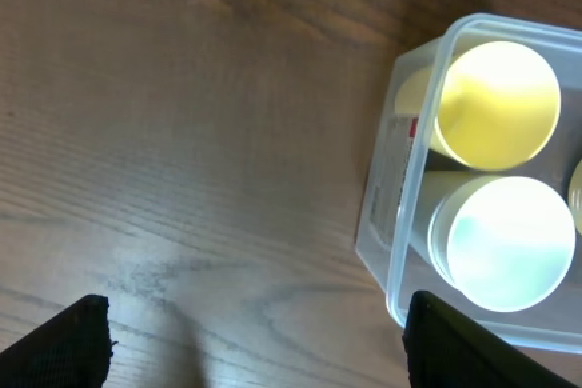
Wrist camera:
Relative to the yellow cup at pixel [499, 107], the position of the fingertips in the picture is lower.
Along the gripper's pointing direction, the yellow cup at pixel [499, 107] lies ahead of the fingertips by 20.9cm.
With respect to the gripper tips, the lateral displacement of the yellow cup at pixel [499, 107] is 17.1cm right.
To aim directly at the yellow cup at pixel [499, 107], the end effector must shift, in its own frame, down.
